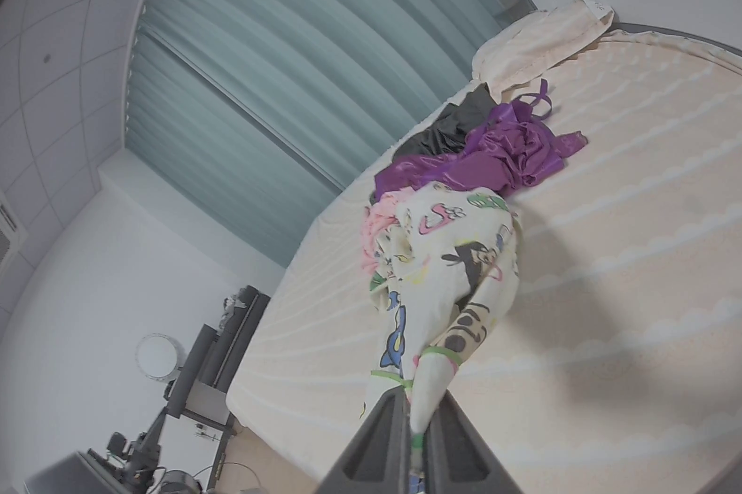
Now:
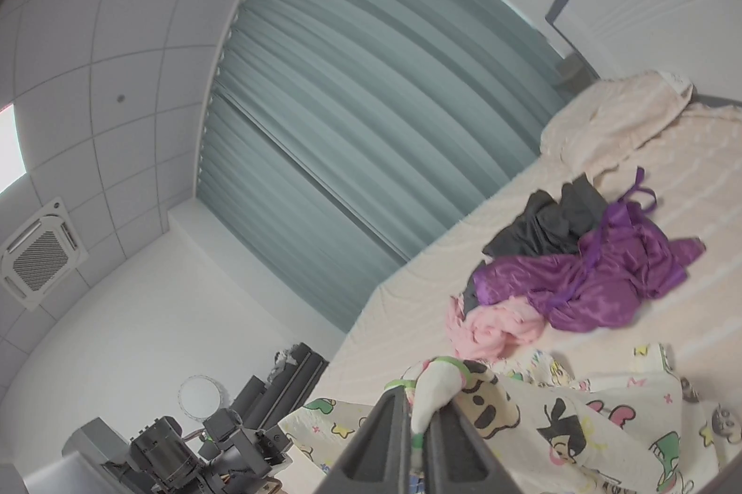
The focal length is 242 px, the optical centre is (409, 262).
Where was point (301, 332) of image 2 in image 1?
[246, 275]
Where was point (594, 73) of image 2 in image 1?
[532, 4]
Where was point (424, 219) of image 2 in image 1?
[357, 146]
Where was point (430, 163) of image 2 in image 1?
[363, 89]
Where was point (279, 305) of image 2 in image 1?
[221, 250]
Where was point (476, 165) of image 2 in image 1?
[410, 91]
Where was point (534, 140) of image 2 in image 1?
[468, 67]
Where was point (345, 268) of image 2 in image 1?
[283, 203]
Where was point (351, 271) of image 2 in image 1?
[290, 206]
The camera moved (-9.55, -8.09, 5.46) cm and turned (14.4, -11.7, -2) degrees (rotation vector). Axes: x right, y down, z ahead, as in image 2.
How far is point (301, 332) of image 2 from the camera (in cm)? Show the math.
Same point in image 1: (246, 275)
Lens distortion: too large to triangulate
Depth ≈ 269.8 cm
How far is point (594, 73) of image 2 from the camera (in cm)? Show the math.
Same point in image 1: (532, 4)
Lens distortion: too large to triangulate
Depth ≈ 72.1 cm
